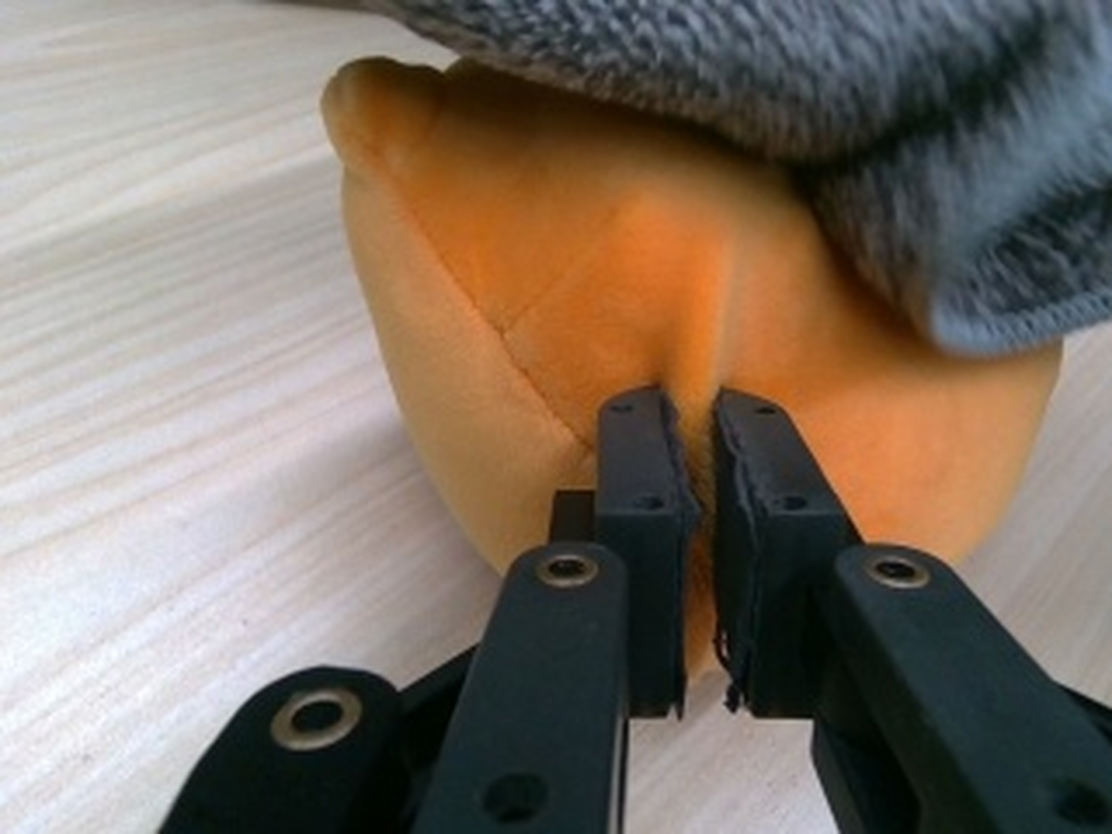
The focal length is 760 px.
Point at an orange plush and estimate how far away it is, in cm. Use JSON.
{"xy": [599, 258], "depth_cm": 10.2}
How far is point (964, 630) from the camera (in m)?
0.06
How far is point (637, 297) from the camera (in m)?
0.10
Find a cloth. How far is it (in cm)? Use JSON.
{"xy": [1012, 144], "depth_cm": 11.1}
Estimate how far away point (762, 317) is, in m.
0.11
